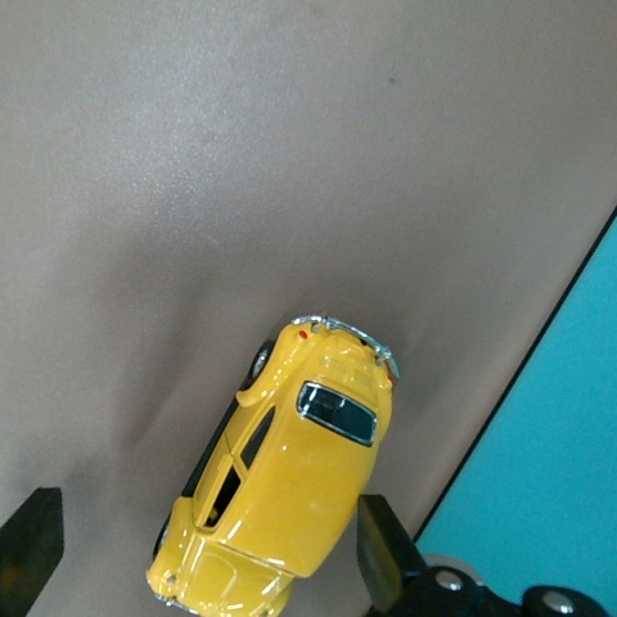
the yellow beetle car lateral side - Right.
